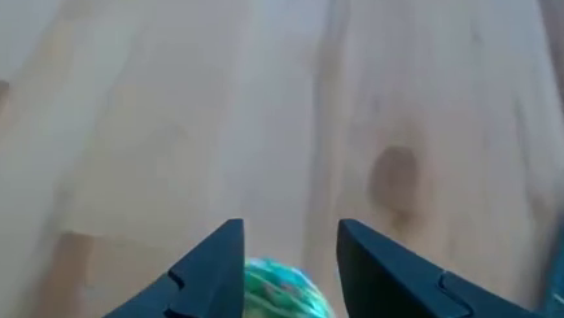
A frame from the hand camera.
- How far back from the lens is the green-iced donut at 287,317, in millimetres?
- About 110mm.
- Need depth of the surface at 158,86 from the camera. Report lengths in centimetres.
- The camera is 17.3cm from the surface at 158,86.
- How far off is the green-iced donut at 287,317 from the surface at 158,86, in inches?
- Close to 4.3in.
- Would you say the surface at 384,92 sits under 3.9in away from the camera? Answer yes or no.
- No
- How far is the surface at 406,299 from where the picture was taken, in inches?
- About 2.7in from the camera.
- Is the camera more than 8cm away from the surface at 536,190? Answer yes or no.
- Yes
